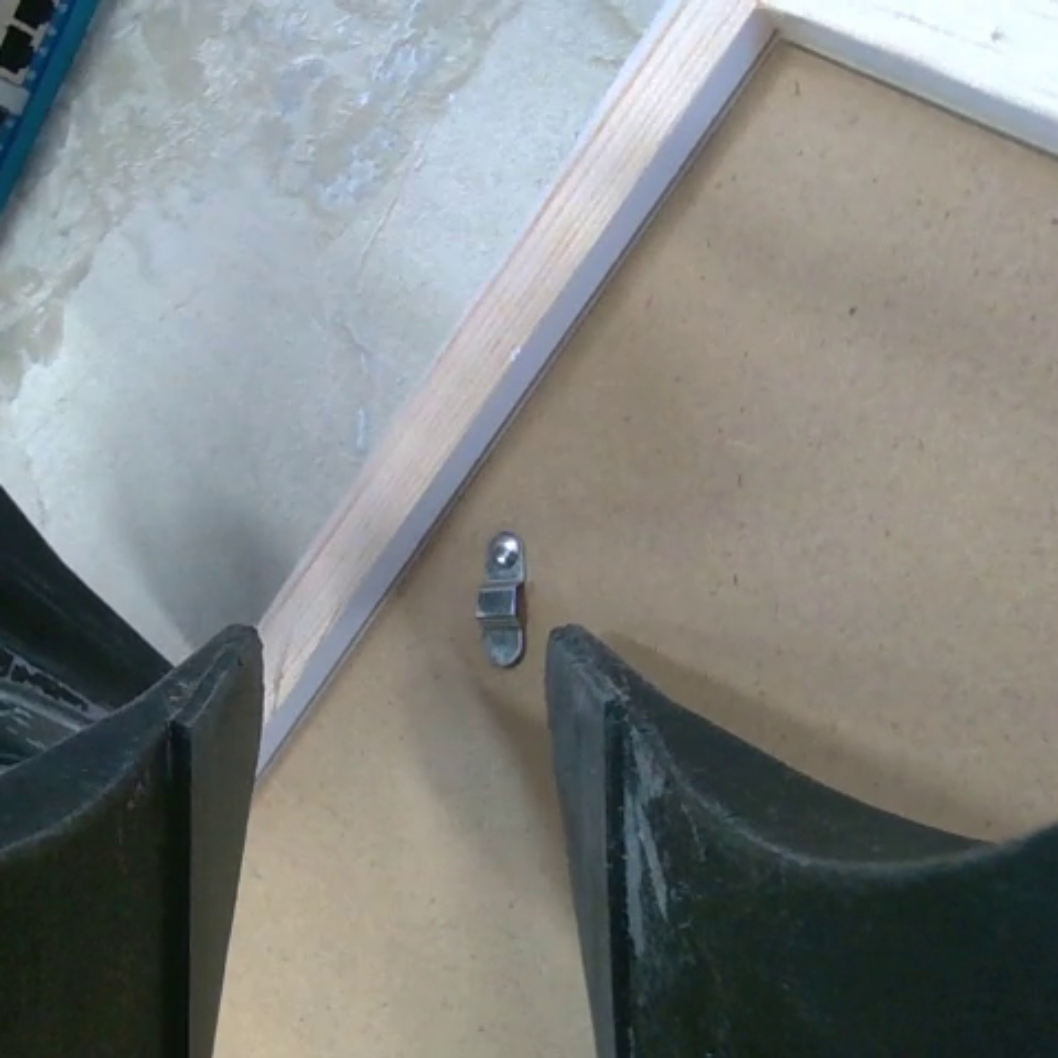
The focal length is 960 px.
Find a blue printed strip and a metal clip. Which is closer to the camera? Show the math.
Blue printed strip: at (3, 162), depth ≈ 29.1 cm
Metal clip: at (499, 602), depth ≈ 16.3 cm
Depths: 16.3 < 29.1
Closer: metal clip
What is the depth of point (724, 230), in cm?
14.8
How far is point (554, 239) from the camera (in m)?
0.155
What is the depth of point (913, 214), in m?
0.133
